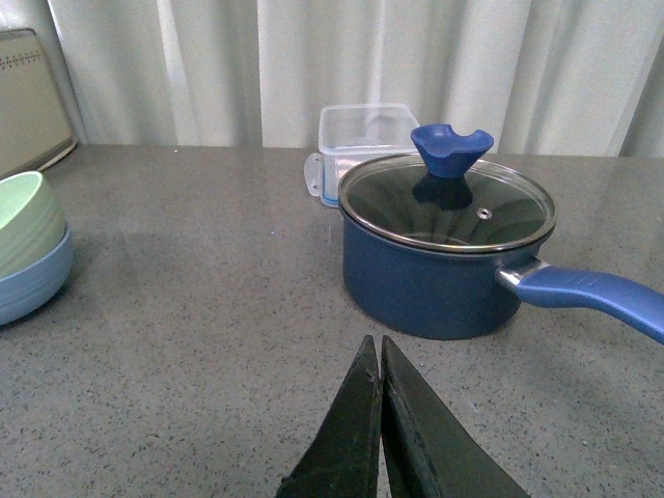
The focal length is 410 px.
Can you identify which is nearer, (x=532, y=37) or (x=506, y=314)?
(x=506, y=314)

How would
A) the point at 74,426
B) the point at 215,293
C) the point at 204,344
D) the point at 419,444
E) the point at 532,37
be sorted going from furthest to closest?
the point at 532,37 > the point at 215,293 > the point at 204,344 > the point at 74,426 > the point at 419,444

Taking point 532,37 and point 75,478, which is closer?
point 75,478

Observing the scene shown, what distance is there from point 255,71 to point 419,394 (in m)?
0.665

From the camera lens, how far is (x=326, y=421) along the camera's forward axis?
0.071 meters

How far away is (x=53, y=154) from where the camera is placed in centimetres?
64.0

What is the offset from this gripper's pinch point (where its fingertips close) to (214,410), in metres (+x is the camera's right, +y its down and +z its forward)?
(-0.085, 0.080, 0.169)

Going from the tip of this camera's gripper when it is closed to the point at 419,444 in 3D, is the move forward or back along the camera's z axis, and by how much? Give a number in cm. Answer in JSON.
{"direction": "back", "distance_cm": 3.5}

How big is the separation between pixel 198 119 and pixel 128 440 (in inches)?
22.10

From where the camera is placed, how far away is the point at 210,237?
0.457 metres

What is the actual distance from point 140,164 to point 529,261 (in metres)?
0.582

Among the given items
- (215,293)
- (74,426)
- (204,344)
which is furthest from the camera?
(215,293)

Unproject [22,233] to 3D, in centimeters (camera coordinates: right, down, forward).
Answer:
(-22.9, -1.5, 30.1)

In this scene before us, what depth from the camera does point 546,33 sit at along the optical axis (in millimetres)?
597

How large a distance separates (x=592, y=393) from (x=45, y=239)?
1.381 feet

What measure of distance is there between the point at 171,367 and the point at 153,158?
46.8 centimetres

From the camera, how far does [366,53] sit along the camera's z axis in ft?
2.038

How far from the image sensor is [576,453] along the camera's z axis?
0.806 feet

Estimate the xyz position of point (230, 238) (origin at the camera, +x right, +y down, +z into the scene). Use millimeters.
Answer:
(-112, -18, 455)

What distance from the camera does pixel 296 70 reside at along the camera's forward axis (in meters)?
0.630

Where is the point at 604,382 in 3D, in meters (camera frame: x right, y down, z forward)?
(0.193, 0.091, 0.290)

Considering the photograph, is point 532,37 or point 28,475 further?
point 532,37

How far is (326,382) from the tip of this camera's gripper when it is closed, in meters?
0.200

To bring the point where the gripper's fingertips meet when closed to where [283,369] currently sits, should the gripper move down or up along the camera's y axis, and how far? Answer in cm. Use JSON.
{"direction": "down", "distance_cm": 6.1}

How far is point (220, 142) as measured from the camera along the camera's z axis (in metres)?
0.711

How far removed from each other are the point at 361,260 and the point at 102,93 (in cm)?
59.4

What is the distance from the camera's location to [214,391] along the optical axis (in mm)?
282
